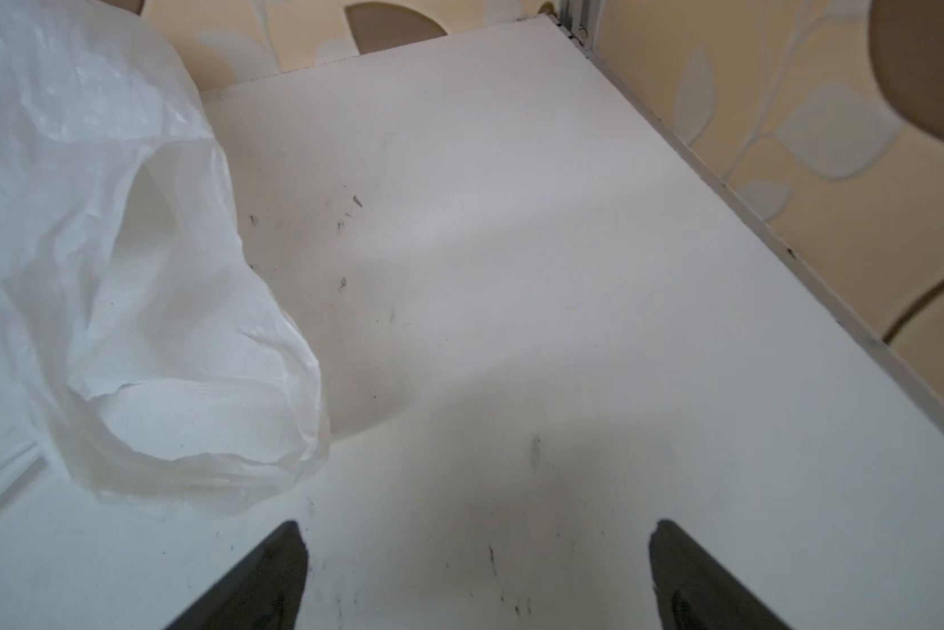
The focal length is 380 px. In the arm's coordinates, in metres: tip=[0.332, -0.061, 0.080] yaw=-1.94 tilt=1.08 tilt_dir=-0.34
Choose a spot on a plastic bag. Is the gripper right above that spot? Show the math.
Plastic bag: at (63, 141)
Spot straight below the gripper: (480, 566)
Error right in the picture ≈ -0.120 m
Error up in the picture ≈ 0.095 m
Picture right, in the arm's axes = (cos(yaw), sin(yaw)) = (cos(-1.94), sin(-1.94)) = (-0.361, -0.933)
Picture up, in the arm's axes = (-sin(yaw), cos(yaw)) = (0.933, -0.361)
Move = error right × picture right + error up × picture up = -0.120 × (-0.361, -0.933) + 0.095 × (0.933, -0.361) = (0.132, 0.078) m
New position = tip + move = (0.332, -0.061) + (0.132, 0.078) = (0.464, 0.017) m
Distance to move = √(0.132² + 0.078²) = 0.153 m
Lined up (within 0.02 m)? 0.153 ≥ 0.02, so no
